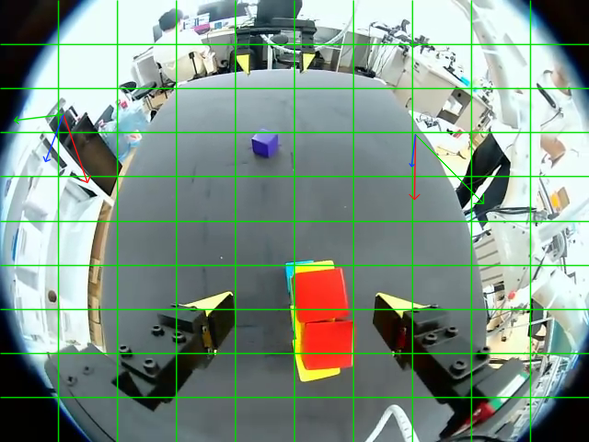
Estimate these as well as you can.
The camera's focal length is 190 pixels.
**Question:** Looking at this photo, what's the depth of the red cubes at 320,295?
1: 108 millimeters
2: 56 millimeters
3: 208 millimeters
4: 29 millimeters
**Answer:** 1

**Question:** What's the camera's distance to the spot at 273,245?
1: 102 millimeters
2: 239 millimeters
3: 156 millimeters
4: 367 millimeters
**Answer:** 2

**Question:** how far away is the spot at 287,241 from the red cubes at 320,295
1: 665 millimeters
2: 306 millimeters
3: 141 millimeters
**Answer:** 3

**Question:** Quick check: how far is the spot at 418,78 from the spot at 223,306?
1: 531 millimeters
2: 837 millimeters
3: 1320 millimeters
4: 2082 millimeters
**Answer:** 4

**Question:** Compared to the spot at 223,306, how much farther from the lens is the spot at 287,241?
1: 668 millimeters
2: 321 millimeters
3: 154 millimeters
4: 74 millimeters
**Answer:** 3

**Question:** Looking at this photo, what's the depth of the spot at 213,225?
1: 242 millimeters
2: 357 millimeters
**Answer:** 1

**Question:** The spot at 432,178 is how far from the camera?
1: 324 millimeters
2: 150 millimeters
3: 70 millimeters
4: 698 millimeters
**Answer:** 1

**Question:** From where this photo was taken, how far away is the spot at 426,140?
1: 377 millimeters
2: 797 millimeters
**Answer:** 1

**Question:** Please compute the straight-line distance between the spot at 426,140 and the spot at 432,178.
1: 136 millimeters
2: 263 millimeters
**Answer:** 1

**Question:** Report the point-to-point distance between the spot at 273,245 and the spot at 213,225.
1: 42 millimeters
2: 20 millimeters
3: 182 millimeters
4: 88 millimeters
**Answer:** 4

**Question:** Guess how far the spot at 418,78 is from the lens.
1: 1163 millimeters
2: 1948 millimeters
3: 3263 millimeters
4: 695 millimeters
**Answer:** 1

